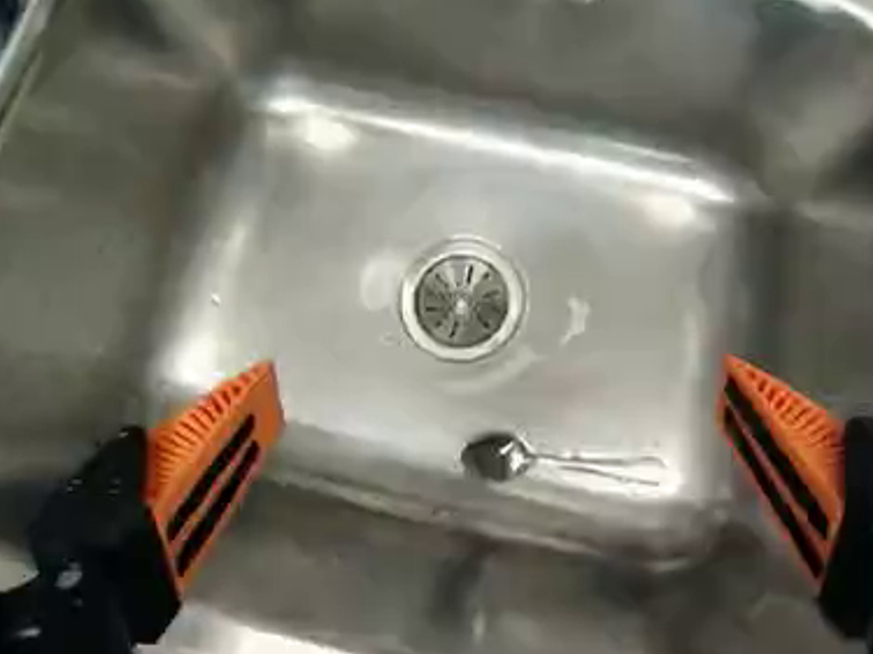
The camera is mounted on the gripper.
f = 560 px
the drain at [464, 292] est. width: 10.8 centimeters
